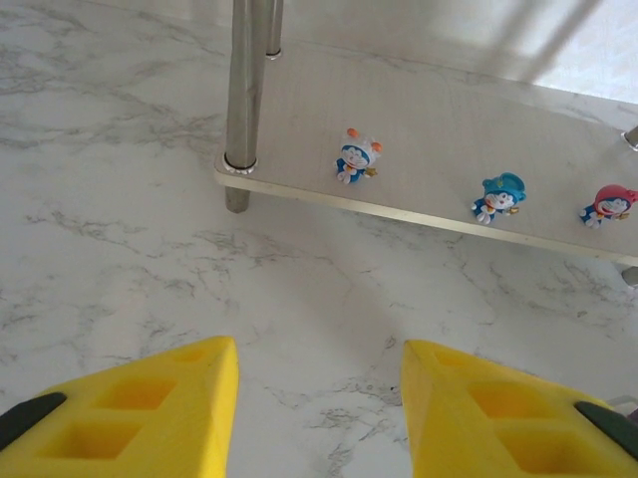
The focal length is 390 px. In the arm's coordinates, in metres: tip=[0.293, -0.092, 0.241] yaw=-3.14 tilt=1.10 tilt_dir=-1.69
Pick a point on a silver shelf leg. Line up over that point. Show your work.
Silver shelf leg: pixel (251, 29)
Where the gripper would land: (247, 440)
Offset right in the picture ≈ -0.036 m
Offset up in the picture ≈ 0.198 m
Picture right, in the arm's axes = (cos(yaw), sin(yaw)) = (cos(-3.14), sin(-3.14)) = (-1.000, -0.002)
Picture up, in the arm's axes = (-sin(yaw), cos(yaw)) = (0.002, -1.000)
Move = offset right * picture right + offset up * picture up = -0.036 * (-1.000, -0.002) + 0.198 * (0.002, -1.000) = (0.036, -0.198) m
Goal = tip + move = (0.293, -0.092) + (0.036, -0.198) = (0.329, -0.290) m
Distance to move = sqrt(0.036^2 + (-0.198)^2) = 0.201 m
Lined up before moving (within 0.02 m)? 0.201 >= 0.02, so no
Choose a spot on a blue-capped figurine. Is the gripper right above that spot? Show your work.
Blue-capped figurine: pixel (503, 189)
Where the gripper would land: (247, 440)
Offset right in the picture ≈ 0.183 m
Offset up in the picture ≈ 0.186 m
Picture right, in the arm's axes = (cos(yaw), sin(yaw)) = (cos(-3.14), sin(-3.14)) = (-1.000, -0.002)
Picture up, in the arm's axes = (-sin(yaw), cos(yaw)) = (0.002, -1.000)
Move = offset right * picture right + offset up * picture up = 0.183 * (-1.000, -0.002) + 0.186 * (0.002, -1.000) = (-0.183, -0.186) m
Goal = tip + move = (0.293, -0.092) + (-0.183, -0.186) = (0.110, -0.278) m
Distance to move = sqrt((-0.183)^2 + (-0.186)^2) = 0.261 m
Lined up (within 0.02 m)? 0.261 >= 0.02, so no
